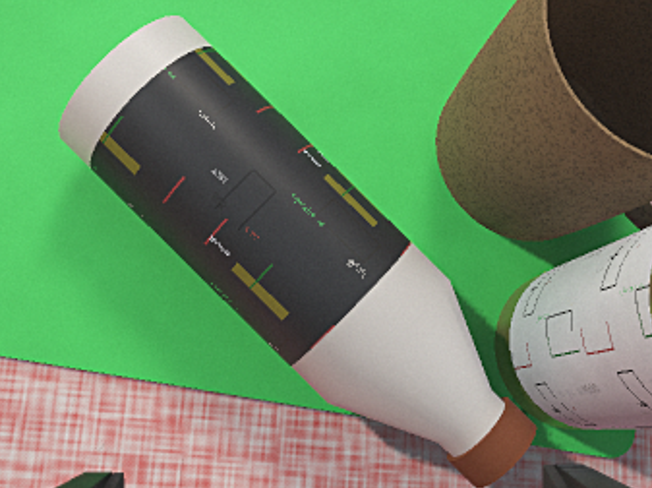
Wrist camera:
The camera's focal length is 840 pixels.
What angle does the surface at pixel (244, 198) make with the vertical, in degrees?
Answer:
~75 deg
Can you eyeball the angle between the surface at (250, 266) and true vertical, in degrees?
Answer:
~47 deg
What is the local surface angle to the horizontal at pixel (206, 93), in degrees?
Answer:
~16 deg
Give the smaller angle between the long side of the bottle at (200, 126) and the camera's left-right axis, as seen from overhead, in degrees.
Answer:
~43 deg
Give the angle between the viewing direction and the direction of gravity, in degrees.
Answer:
~17 deg
